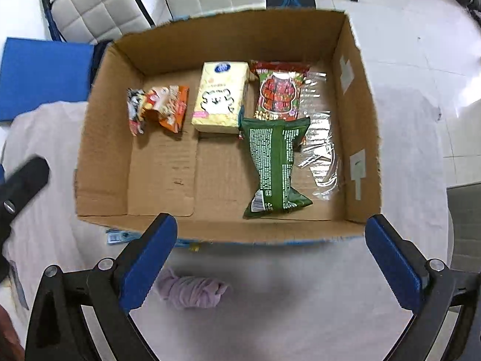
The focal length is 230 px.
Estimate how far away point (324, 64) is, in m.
0.321
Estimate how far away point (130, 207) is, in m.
0.284
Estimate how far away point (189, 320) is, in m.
0.243
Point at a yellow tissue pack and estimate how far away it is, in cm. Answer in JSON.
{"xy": [220, 97], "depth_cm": 27.1}
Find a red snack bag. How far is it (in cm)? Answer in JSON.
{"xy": [281, 91], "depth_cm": 28.1}
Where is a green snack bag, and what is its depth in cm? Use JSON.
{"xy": [275, 161], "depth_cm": 23.5}
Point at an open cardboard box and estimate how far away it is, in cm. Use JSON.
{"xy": [102, 128], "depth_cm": 24.3}
